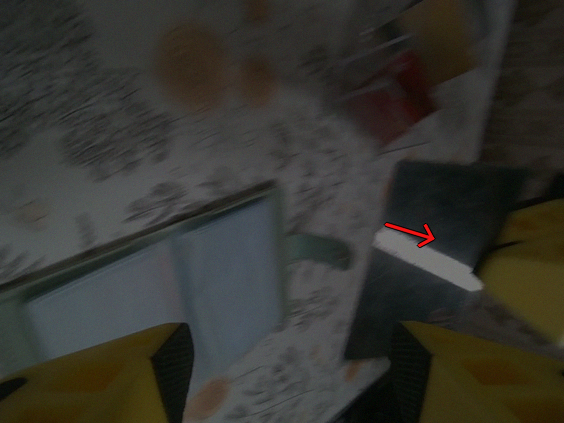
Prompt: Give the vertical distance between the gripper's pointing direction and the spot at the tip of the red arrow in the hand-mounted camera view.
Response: Jog 1.0 centimetres up.

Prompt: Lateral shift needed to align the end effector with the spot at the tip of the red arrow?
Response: It comes to 5.1 centimetres to the right.

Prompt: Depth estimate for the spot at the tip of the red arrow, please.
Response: Somewhere near 12.2 centimetres.

